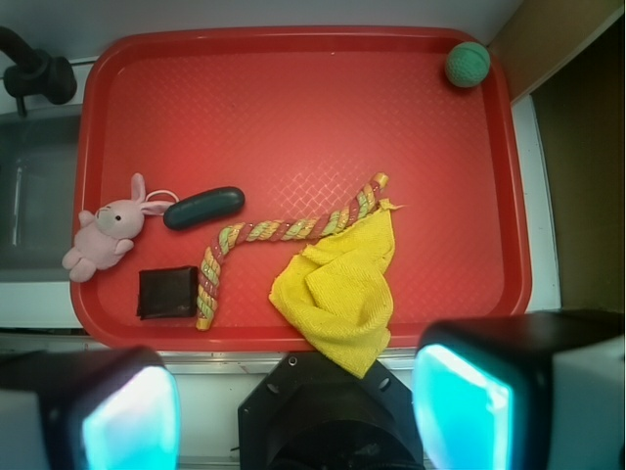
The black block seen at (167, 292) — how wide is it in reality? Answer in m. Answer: Probably around 0.048 meters.
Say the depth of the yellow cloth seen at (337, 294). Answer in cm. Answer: The camera is 25.9 centimeters from the yellow cloth seen at (337, 294).
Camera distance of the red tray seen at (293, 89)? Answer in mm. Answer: Depth: 298 millimeters.
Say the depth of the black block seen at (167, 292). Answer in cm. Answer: About 26.1 centimeters from the camera.
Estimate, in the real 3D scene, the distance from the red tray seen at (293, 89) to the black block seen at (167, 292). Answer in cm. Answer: About 21.3 centimeters, straight-line.
